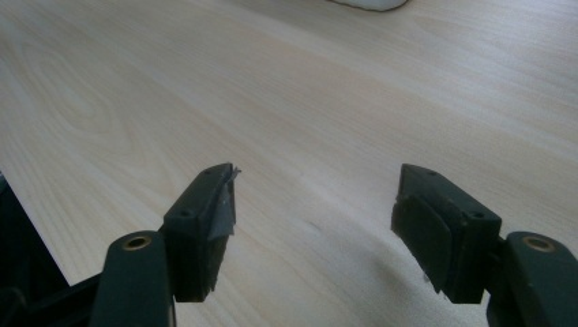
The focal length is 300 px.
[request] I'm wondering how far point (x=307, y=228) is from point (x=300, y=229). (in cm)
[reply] Approximately 0.3 cm
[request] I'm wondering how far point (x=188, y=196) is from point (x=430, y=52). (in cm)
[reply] Approximately 17.7 cm
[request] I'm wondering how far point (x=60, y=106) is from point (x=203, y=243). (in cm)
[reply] Approximately 21.3 cm
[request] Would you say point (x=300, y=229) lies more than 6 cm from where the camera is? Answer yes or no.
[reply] Yes
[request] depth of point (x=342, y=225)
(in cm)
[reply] Approximately 13.6 cm
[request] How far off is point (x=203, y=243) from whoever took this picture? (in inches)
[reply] Approximately 2.7 in
